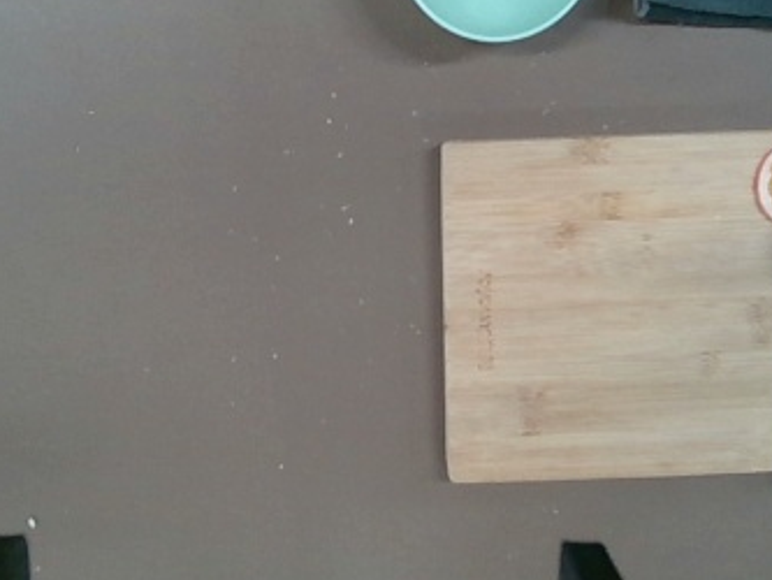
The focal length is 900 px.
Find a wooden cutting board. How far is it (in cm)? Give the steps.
Location: (659, 302)
Edges: (690, 135), (700, 474)
Size in pixels = sqrt((700 - 690)^2 + (474 - 135)^2) = 339 px
True size ≈ 23.7 cm
Depth = focal length * true size / size in pixels = 900 * 23.7 / 339 = 62.9 cm
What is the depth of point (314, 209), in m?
0.607
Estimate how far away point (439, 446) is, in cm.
63.9
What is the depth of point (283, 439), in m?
0.639
